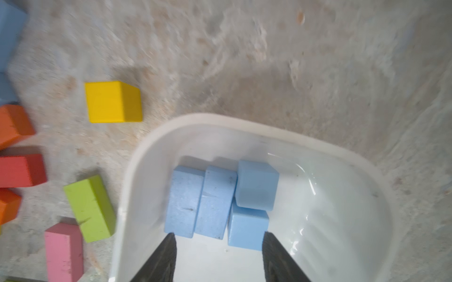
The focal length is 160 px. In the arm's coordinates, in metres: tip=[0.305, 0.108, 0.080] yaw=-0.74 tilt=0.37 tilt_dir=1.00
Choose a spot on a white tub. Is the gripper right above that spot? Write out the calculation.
White tub: at (220, 119)
Spot straight below the gripper: (223, 203)
Gap right in the image ≈ 0.000 m
Gap up in the image ≈ 0.067 m
Image right, in the arm's axes = (cos(yaw), sin(yaw)) = (cos(-0.74), sin(-0.74)) = (0.738, -0.674)
Image up, in the arm's axes = (-sin(yaw), cos(yaw)) = (0.674, 0.738)
Move = gap right · image right + gap up · image up = 0.000 · (0.738, -0.674) + 0.067 · (0.674, 0.738) = (0.045, 0.049) m
New position = tip + move = (0.305, 0.108) + (0.045, 0.049) = (0.350, 0.157) m
Distance to move = √(0.045² + 0.049²) = 0.067 m
Lined up (within 0.02 m)? 0.067 ≥ 0.02, so no
